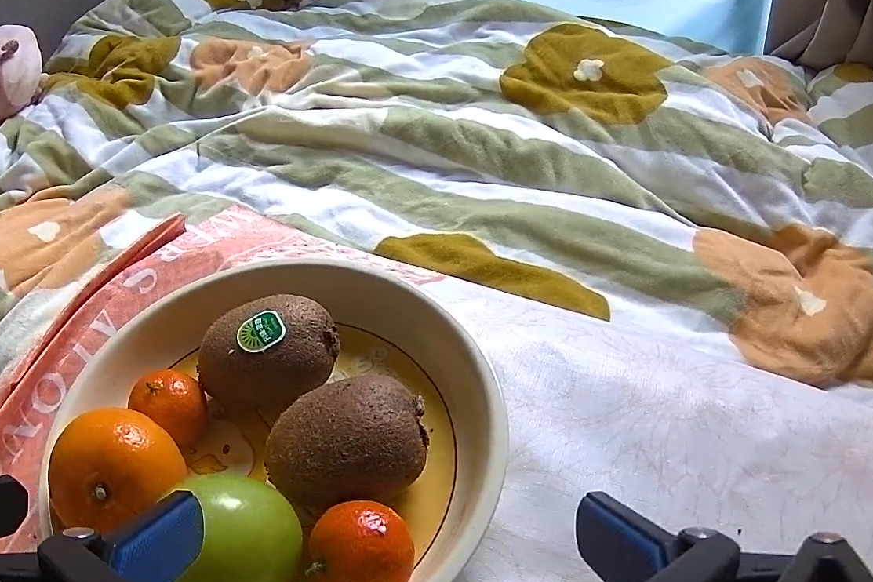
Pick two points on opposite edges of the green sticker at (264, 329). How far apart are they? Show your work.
True span ≈ 2.1 cm
Edge pixels: (239, 345), (281, 319)
Span in pixels = √((281 − 239)² + (345 − 319)²) = 49 px
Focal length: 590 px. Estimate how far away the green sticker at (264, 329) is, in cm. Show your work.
Depth = focal length × true span / span in pixels = 590 × 2.1 / 49 = 25.3 cm
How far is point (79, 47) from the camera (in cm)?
96.5
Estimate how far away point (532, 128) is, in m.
0.707
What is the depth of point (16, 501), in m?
0.143
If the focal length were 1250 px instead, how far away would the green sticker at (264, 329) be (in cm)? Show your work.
Depth = focal length × true span / span in pixels = 1250 × 2.1 / 49 = 53.6 cm
